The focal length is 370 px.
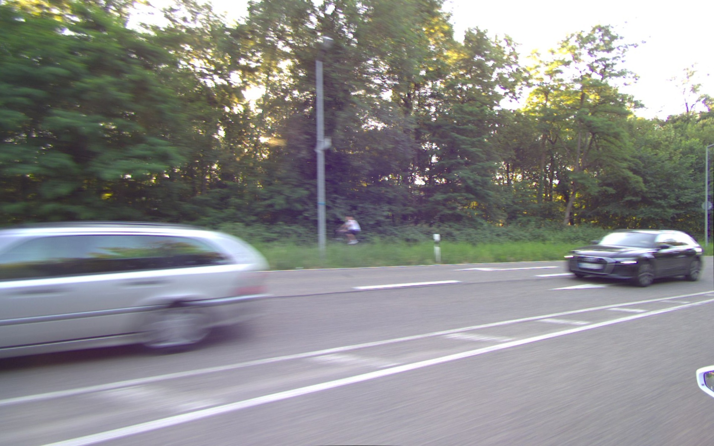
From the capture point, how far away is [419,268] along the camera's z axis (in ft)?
37.5

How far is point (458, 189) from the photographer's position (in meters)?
25.2

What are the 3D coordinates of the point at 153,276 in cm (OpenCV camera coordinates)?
(-223, 53, 396)

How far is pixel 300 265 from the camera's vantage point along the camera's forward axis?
500 cm

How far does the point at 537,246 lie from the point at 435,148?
10526 millimetres

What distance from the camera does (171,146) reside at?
1399 cm

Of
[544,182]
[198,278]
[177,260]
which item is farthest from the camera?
[544,182]

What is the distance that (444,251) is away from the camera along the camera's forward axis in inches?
577

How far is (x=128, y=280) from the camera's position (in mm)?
3820

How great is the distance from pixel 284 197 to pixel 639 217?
3128 cm

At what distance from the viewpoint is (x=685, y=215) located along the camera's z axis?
33608 mm

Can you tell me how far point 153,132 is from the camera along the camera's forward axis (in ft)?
51.1

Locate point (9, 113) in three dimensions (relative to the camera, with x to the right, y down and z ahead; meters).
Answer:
(-11.05, -3.41, 11.54)

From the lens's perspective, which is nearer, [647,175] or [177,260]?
[177,260]

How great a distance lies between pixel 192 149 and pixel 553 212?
1246 inches

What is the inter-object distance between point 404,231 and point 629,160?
2401 cm

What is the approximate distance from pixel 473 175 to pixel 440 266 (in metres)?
14.8

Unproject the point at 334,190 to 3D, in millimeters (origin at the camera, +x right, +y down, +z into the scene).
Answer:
(-1553, -2100, 22713)

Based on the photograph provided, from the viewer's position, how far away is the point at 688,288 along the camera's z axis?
881 cm

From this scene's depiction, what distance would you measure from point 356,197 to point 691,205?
29567 mm

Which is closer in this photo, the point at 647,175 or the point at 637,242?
the point at 637,242

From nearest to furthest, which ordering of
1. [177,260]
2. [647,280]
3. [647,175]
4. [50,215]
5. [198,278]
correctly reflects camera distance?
[198,278] → [177,260] → [647,280] → [50,215] → [647,175]

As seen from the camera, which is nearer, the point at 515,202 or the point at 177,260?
the point at 177,260
